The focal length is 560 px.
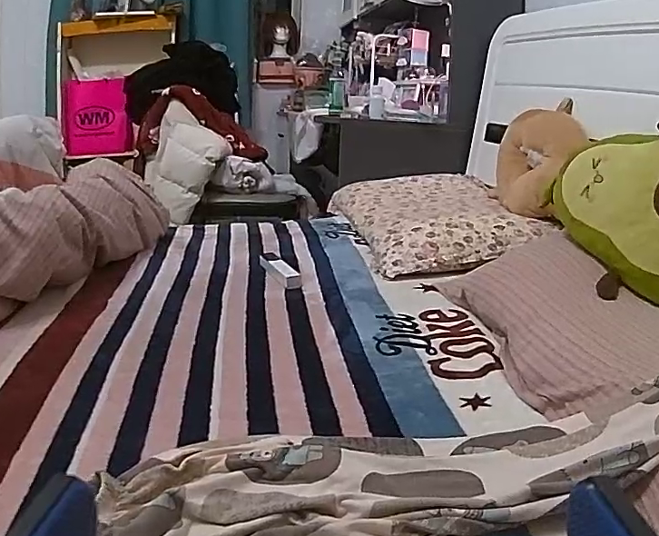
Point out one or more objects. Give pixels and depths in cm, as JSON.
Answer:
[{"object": "pink pillow", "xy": [592, 342], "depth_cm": 58.5}, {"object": "striped blanket", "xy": [192, 342], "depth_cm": 73.4}, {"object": "small white box", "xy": [280, 271], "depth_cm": 99.8}]

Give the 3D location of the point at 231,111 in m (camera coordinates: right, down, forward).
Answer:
(-0.400, -0.649, 2.211)

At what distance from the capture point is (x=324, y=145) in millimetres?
1836

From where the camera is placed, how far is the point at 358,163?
63.08 inches

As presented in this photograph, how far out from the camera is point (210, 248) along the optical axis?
1.188 m

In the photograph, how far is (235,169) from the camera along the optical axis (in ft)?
6.721

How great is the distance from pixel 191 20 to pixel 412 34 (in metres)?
1.231

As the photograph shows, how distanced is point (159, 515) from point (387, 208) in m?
0.998

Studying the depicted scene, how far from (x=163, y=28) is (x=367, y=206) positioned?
1830 mm

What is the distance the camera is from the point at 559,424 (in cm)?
48.8

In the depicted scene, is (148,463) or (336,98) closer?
(148,463)

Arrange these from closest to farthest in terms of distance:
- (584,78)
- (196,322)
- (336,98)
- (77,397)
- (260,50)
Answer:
1. (77,397)
2. (196,322)
3. (584,78)
4. (336,98)
5. (260,50)

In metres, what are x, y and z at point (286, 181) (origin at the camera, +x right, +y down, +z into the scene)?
(-0.171, -0.347, 2.199)

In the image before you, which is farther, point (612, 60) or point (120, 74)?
point (120, 74)

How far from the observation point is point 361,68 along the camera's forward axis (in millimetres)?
2422

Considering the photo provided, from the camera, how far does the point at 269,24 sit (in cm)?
286.8

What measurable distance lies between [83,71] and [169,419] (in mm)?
2569

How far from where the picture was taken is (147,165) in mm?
2149
